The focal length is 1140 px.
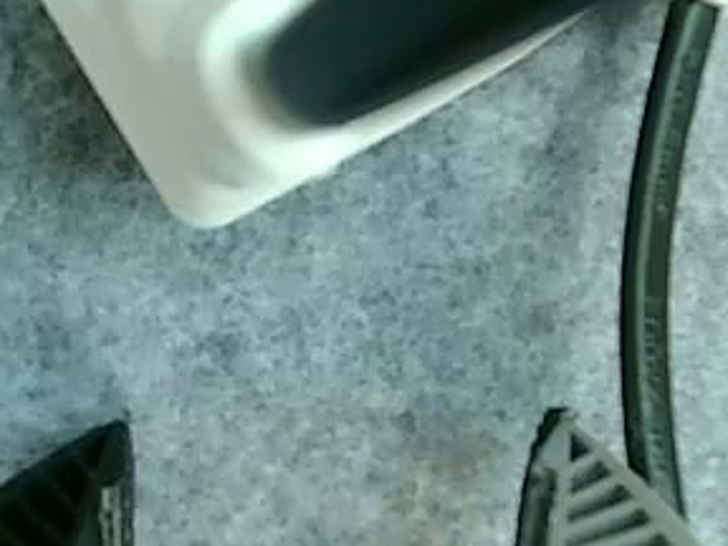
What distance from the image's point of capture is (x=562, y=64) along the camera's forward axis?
127 mm

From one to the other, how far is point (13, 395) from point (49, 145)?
2.6 cm

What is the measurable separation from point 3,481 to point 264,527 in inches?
1.17

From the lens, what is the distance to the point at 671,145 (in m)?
0.125

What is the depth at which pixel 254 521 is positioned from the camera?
125 millimetres

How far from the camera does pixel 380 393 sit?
0.127 m

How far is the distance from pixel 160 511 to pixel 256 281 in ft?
0.089

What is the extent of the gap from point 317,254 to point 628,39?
1.62 inches

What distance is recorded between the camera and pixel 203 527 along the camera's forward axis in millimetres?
123

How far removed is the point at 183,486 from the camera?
0.121 m

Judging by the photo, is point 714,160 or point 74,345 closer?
point 74,345

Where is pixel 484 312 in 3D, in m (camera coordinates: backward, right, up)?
(-0.130, 0.013, -0.004)

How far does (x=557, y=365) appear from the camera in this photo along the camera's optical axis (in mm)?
134

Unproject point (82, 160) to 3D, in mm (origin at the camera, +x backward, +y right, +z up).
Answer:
(-110, -28, 11)

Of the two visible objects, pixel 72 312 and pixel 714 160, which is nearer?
pixel 72 312

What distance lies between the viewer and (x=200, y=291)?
0.118 meters

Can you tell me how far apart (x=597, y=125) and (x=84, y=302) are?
5.9cm

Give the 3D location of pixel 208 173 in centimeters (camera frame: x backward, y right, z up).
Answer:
(-8.6, -1.2, 0.8)

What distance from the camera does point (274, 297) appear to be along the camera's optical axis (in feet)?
0.395
